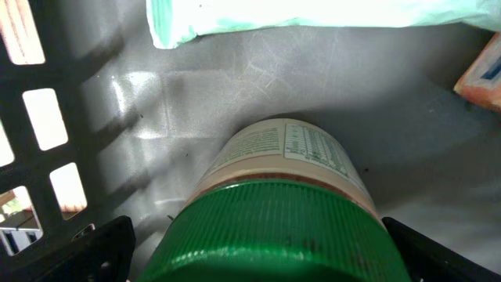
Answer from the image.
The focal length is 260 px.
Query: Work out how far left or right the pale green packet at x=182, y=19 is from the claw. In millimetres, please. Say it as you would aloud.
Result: Twenty-six millimetres to the left
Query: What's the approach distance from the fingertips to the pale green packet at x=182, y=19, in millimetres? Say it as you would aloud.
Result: Thirty-four millimetres
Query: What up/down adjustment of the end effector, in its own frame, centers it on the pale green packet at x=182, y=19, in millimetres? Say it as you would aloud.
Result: Seventy-two millimetres up
